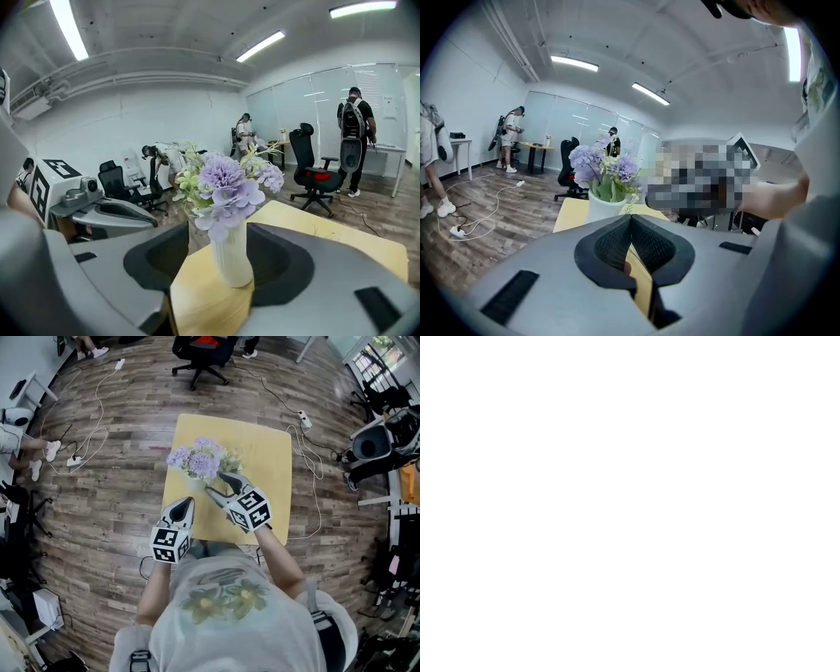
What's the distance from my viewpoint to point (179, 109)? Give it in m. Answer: 3.02
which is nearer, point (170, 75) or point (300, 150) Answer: point (300, 150)
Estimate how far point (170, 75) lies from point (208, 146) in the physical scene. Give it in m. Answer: 2.28
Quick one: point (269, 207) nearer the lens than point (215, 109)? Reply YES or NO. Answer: YES
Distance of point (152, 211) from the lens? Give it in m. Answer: 2.22
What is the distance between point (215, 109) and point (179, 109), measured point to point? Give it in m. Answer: 1.25
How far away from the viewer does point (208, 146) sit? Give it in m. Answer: 3.58
